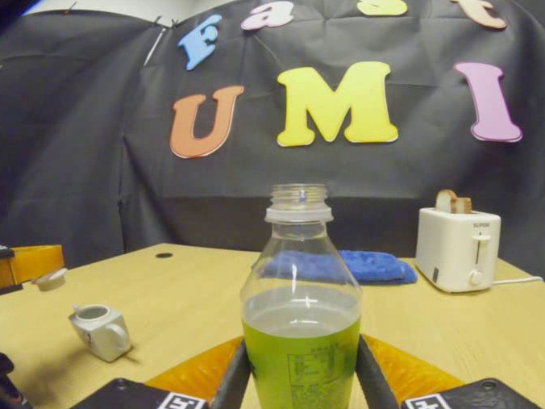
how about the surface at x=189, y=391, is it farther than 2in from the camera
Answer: yep
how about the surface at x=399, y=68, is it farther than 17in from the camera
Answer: yep
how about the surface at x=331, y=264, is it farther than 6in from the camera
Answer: nope
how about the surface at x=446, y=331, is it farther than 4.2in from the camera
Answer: yep
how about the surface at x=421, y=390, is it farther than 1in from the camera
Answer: yep
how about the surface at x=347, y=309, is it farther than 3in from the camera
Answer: yep
